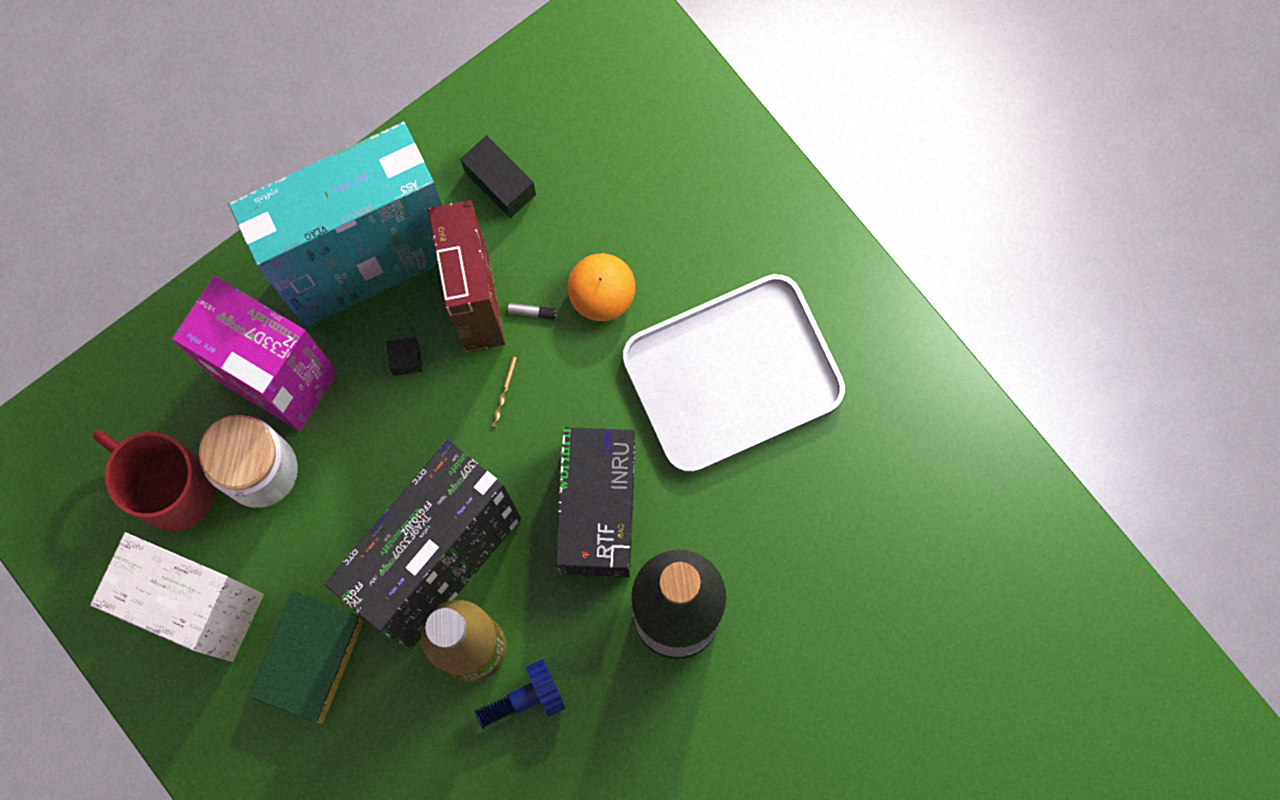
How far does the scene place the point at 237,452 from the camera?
1.666 metres

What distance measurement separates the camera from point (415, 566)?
1.547m

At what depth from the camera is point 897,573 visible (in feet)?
5.724

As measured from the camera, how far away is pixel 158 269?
271.4cm

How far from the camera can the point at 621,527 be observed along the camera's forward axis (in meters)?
1.680

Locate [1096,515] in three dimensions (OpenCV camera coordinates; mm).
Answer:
(411, 104, 1753)

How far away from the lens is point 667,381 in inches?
70.00

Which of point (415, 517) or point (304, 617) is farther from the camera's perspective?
point (304, 617)

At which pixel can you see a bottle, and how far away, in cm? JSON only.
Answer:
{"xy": [463, 641], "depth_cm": 153.5}

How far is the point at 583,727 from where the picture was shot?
1721 millimetres

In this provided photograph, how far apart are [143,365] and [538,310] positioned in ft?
1.203

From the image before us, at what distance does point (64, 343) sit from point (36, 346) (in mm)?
39

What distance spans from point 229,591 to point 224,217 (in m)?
1.203

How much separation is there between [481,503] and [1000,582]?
0.493 m

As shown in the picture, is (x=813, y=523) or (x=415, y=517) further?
(x=813, y=523)

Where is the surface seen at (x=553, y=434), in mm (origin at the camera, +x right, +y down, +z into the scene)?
(-79, 31, 1773)

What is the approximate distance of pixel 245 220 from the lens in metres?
1.586

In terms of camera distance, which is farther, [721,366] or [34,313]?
[34,313]
